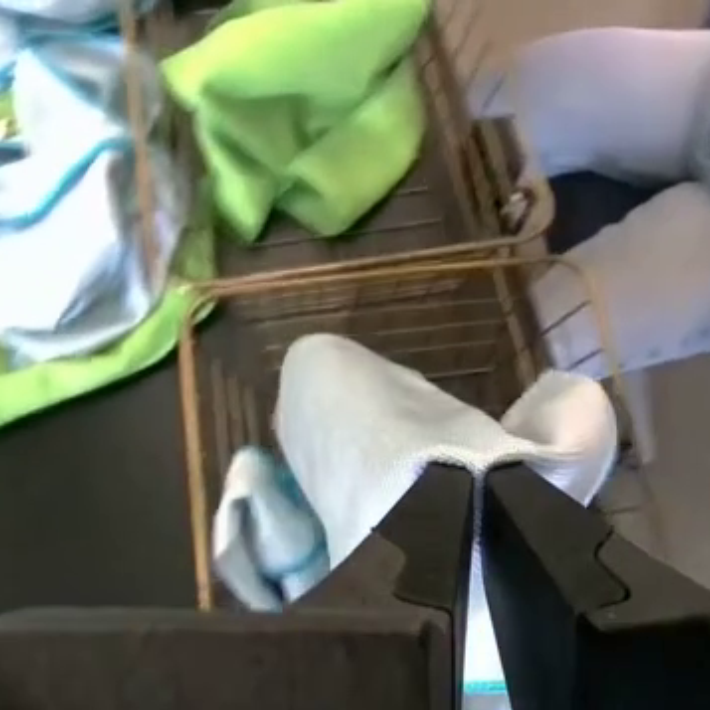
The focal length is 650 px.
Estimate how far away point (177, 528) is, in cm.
40.8
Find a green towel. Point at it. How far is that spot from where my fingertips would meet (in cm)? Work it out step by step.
Where the fingertips would meet: pixel (475, 477), depth ≈ 11.0 cm
Green towel: pixel (293, 82), depth ≈ 43.9 cm
Ahead = object depth - fingertip depth = 43.9 - 11.0 = 32.9 cm
Right of the fingertips ≈ -9.4 cm
Down from the fingertips ≈ -21.2 cm
Total distance = √(ahead² + right² + down²) = √(32.9² + (-9.4)² + (-21.2)²) = 40.3 cm
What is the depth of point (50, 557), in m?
0.39
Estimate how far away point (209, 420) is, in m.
0.43
